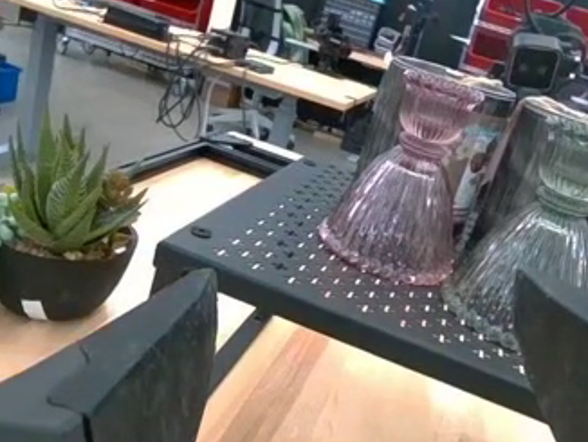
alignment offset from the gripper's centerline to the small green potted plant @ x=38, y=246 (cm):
18.6 left, then 9.7 down
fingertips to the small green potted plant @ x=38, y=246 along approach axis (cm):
23.5
